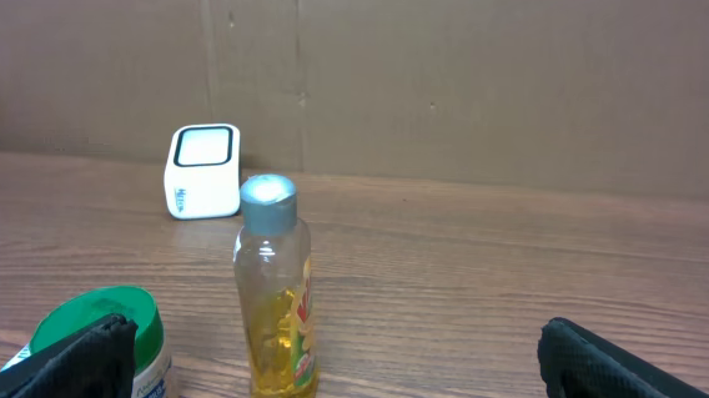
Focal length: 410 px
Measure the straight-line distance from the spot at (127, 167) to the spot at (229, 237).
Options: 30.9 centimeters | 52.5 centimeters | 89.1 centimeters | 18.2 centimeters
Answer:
30.9 centimeters
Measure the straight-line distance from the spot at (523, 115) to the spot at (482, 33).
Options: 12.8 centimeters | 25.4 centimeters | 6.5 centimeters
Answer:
12.8 centimeters
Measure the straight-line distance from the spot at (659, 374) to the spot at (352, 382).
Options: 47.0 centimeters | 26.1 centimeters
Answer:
26.1 centimeters
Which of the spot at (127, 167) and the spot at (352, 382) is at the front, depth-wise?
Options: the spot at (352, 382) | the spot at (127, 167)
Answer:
the spot at (352, 382)
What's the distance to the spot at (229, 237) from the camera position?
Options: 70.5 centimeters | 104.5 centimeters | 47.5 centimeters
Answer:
47.5 centimeters
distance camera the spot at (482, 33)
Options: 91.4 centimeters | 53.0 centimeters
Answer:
53.0 centimeters
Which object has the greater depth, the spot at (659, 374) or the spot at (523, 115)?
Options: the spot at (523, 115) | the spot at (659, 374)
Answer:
the spot at (523, 115)
